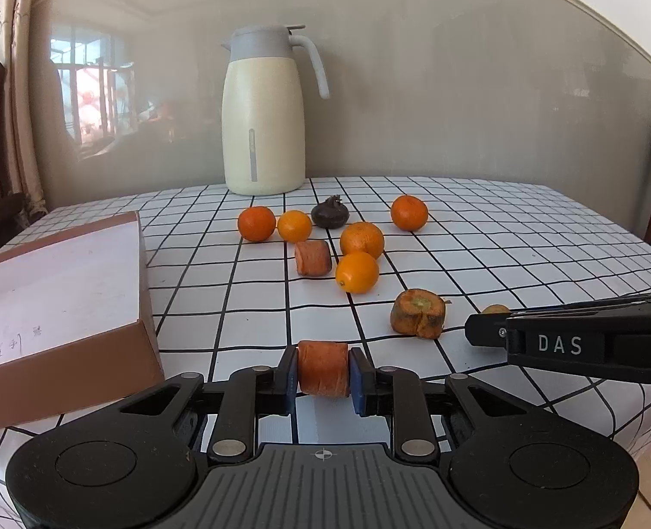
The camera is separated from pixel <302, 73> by 52.0cm.
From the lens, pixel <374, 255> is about 28.1cm away.
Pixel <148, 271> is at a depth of 28.5cm.
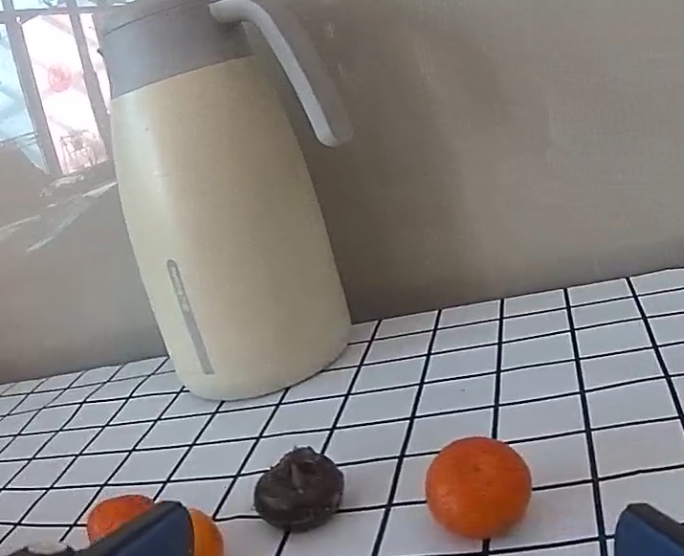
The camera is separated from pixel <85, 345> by 67.5cm.
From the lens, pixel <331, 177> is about 56.1cm away.
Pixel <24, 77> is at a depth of 60.5cm.
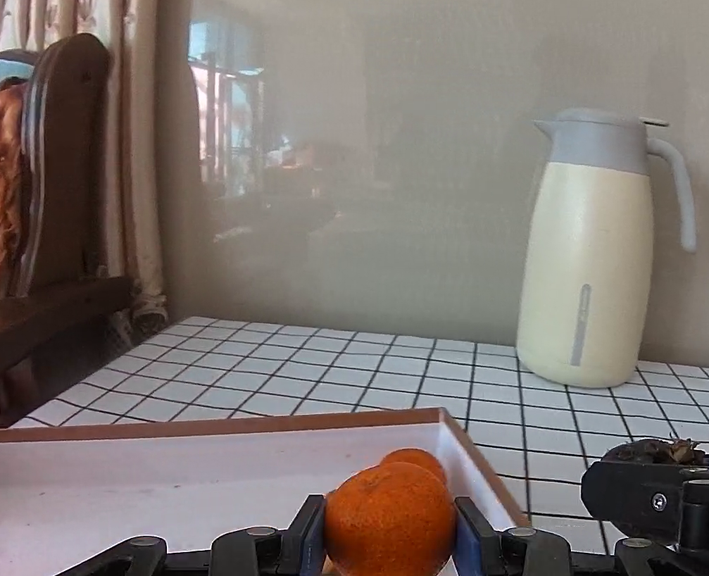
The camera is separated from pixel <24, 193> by 56.1cm.
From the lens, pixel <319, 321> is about 69.7cm away.
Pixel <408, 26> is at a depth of 59.4cm.
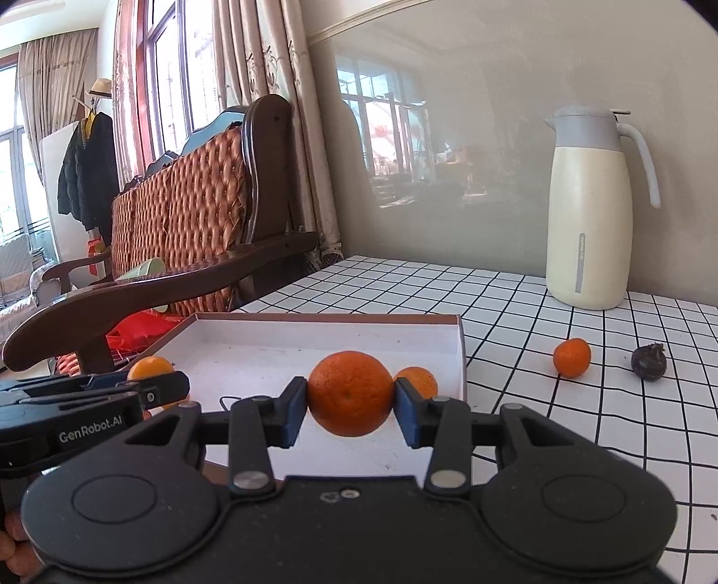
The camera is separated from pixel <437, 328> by 33.4cm.
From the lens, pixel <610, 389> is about 23.9cm away.
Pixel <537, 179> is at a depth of 48.0cm.
